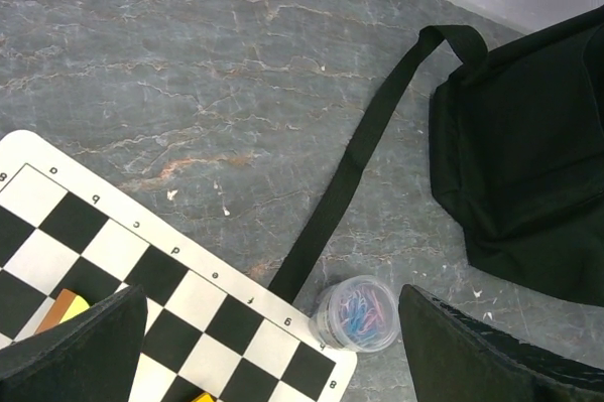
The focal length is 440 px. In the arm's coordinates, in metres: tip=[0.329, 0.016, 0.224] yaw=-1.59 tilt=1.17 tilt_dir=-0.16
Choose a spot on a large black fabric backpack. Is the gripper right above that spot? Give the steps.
Large black fabric backpack: at (564, 121)
Where the gripper would land: (192, 332)
Error right in the image ≈ 0.283 m
Error up in the image ≈ 0.166 m
Image right, in the arm's axes = (cos(yaw), sin(yaw)) = (cos(-1.59), sin(-1.59)) = (-0.019, -1.000)
Image up, in the arm's axes = (-sin(yaw), cos(yaw)) = (1.000, -0.019)
Move = error right × image right + error up × image up = 0.283 × (-0.019, -1.000) + 0.166 × (1.000, -0.019) = (0.161, -0.286) m
Target = tip + move = (0.329, 0.016) + (0.161, -0.286) = (0.490, -0.270) m
Length of the move = √(0.161² + (-0.286)²) = 0.328 m
Lined up (within 0.02 m)? 0.328 ≥ 0.02, so no
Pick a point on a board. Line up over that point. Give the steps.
Board: at (34, 232)
Where the gripper would land: (192, 332)
Error right in the image ≈ -0.119 m
Error up in the image ≈ 0.071 m
Image right, in the arm's axes = (cos(yaw), sin(yaw)) = (cos(-1.59), sin(-1.59)) = (-0.019, -1.000)
Image up, in the arm's axes = (-sin(yaw), cos(yaw)) = (1.000, -0.019)
Move = error right × image right + error up × image up = -0.119 × (-0.019, -1.000) + 0.071 × (1.000, -0.019) = (0.073, 0.118) m
Target = tip + move = (0.329, 0.016) + (0.073, 0.118) = (0.402, 0.134) m
Length of the move = √(0.073² + 0.118²) = 0.139 m
Lined up before the move (within 0.02 m)? 0.139 ≥ 0.02, so no
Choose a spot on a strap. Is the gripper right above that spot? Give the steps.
Strap: at (465, 40)
Where the gripper would land: (192, 332)
Error right in the image ≈ 0.241 m
Error up in the image ≈ 0.275 m
Image right, in the arm's axes = (cos(yaw), sin(yaw)) = (cos(-1.59), sin(-1.59)) = (-0.019, -1.000)
Image up, in the arm's axes = (-sin(yaw), cos(yaw)) = (1.000, -0.019)
Move = error right × image right + error up × image up = 0.241 × (-0.019, -1.000) + 0.275 × (1.000, -0.019) = (0.270, -0.246) m
Target = tip + move = (0.329, 0.016) + (0.270, -0.246) = (0.599, -0.230) m
Length of the move = √(0.270² + (-0.246)²) = 0.365 m
Lined up (within 0.02 m)? 0.365 ≥ 0.02, so no
